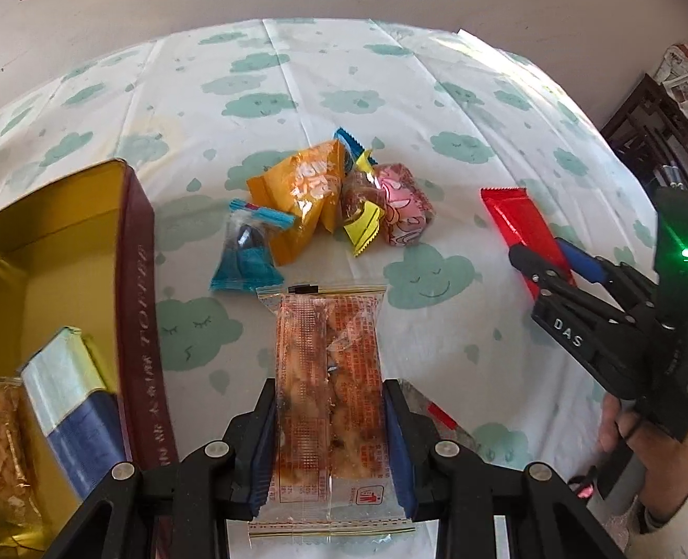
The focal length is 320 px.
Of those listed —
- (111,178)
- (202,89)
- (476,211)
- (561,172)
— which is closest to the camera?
(111,178)

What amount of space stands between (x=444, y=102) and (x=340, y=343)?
0.312 meters

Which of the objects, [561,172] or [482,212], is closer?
[482,212]

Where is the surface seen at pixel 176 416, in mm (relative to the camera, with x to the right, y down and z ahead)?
(-90, 72, 144)

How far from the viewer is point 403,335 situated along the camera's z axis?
0.602 ft

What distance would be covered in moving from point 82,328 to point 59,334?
22mm

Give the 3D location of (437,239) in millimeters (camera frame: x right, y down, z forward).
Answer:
(65, -29, 218)

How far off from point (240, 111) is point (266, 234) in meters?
0.158

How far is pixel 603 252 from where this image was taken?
0.829ft

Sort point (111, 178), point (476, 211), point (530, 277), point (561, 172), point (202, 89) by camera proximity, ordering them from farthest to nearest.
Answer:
point (561, 172)
point (202, 89)
point (476, 211)
point (530, 277)
point (111, 178)

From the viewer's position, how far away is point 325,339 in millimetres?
121

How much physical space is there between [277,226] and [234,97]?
0.599 ft

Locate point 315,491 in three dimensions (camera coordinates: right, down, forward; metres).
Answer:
(-0.009, 0.070, 0.089)

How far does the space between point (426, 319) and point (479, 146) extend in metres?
0.198

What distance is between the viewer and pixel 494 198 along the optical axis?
0.227 m

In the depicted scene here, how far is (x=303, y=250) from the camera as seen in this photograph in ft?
0.649

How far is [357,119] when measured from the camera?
26.5cm

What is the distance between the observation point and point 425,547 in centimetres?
12.9

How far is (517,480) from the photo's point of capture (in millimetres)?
63

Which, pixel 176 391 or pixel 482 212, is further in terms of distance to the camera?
pixel 482 212

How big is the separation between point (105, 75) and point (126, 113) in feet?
0.502

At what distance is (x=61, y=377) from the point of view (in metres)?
0.121

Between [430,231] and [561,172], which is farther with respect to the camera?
[561,172]
